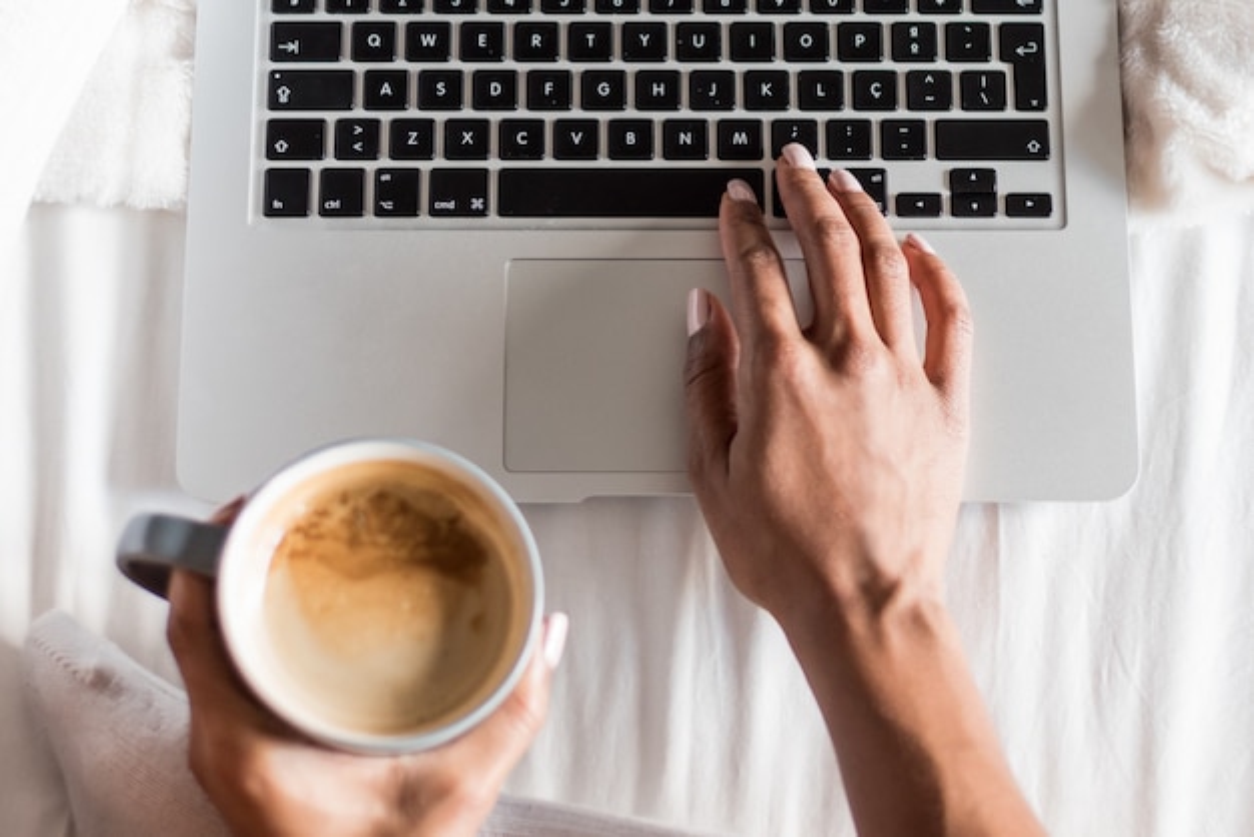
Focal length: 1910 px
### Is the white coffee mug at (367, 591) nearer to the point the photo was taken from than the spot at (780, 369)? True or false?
true

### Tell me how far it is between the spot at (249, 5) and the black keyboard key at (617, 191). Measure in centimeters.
~14.2 centimeters

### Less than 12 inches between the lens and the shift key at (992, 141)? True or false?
false

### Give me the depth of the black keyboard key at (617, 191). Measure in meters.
The camera is 0.652 meters from the black keyboard key at (617, 191).

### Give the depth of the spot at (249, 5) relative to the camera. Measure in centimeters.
65.6 centimeters or so.

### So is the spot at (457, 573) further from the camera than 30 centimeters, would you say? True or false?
true

